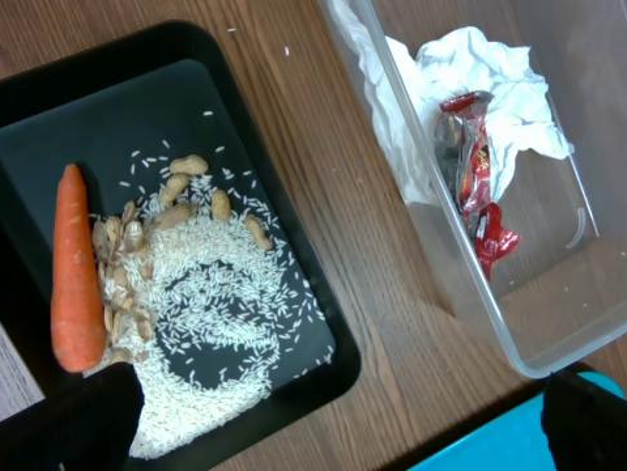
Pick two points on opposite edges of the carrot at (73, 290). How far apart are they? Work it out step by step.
True size ≈ 12.7 cm
Edges: (62, 176), (82, 370)
Size in the image = √((82 − 62)² + (370 − 176)²) = 195 px
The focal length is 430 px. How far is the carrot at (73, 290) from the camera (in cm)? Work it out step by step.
Distance from the camera = focal length × true size ÷ size in the image = 430 × 12.7 ÷ 195 = 28.0 cm
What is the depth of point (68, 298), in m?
0.27
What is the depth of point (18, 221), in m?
0.28
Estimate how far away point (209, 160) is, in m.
0.30
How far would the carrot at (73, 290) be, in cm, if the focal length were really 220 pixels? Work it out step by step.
Distance from the camera = focal length × true size ÷ size in the image = 220 × 12.7 ÷ 195 = 14.3 cm
